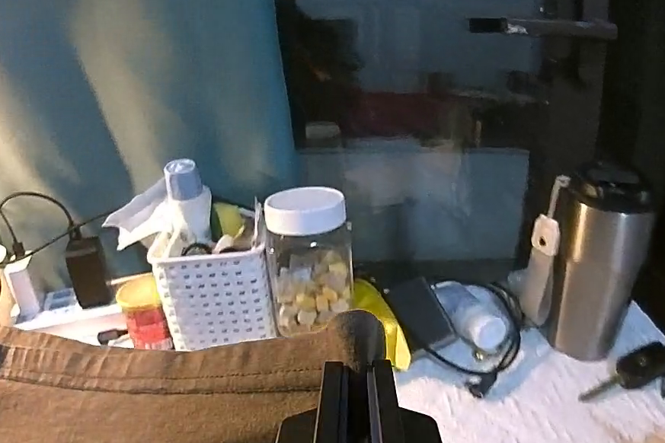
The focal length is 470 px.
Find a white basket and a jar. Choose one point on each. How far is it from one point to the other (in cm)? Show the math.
White basket: pixel (208, 297), depth ≈ 36.9 cm
Jar: pixel (305, 259), depth ≈ 36.4 cm
Gap in the image plane ≈ 8.7 cm
Depth gap = 36.9 - 36.4 = 0.5 cm
Total distance = √(gap in the image plane² + depth gap²) = √(8.7² + 0.5²) = 8.7 cm
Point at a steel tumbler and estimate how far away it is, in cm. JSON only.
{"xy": [596, 261], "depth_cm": 34.2}
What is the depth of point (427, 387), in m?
0.37
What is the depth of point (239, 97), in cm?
35.3
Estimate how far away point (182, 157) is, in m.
0.39
